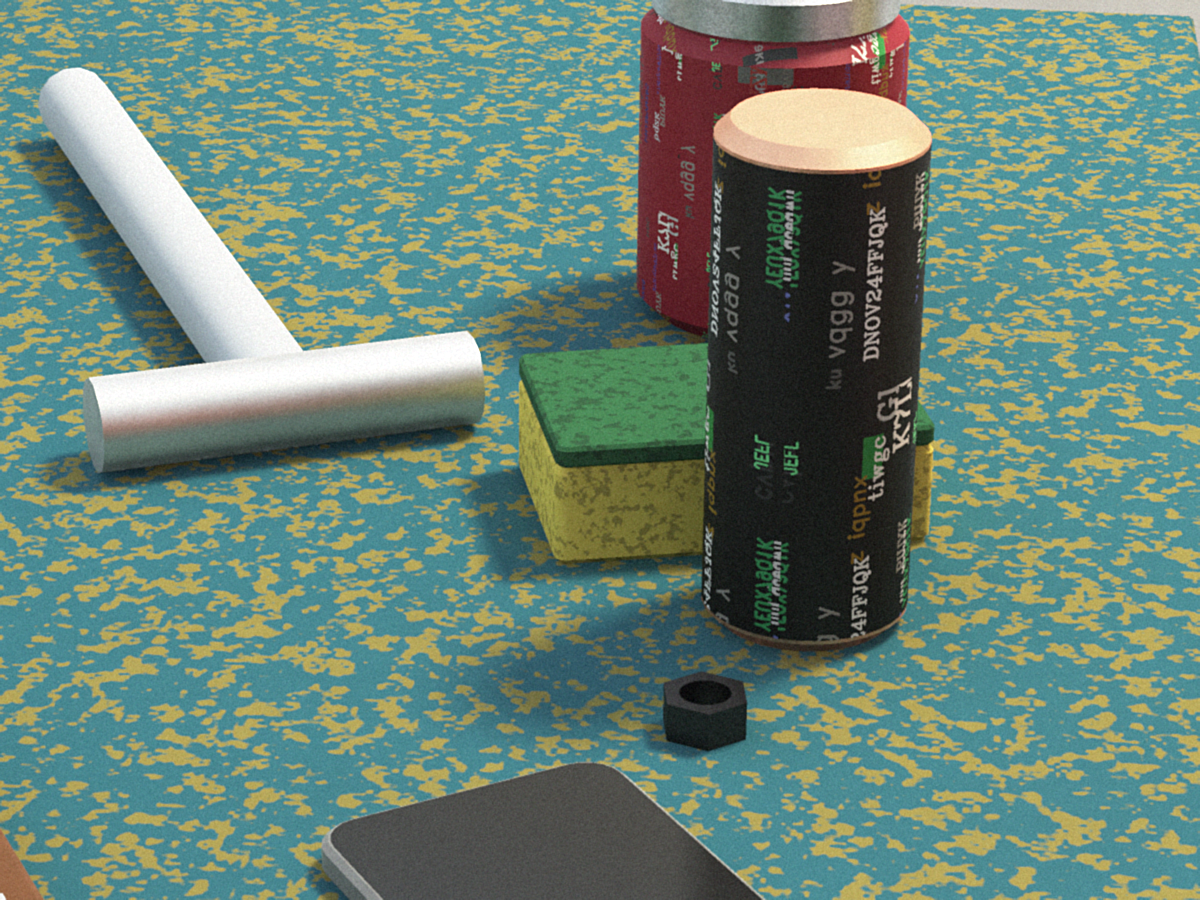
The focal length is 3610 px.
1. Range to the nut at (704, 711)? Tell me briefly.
About 86.0 cm.
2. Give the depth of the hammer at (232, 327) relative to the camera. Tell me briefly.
104.2 cm or so.
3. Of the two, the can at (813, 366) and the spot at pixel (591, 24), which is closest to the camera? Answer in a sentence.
That would be the can at (813, 366).
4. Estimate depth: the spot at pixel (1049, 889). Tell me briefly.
Looks like 80.7 cm.
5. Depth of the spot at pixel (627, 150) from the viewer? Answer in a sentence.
It's about 125.8 cm away.
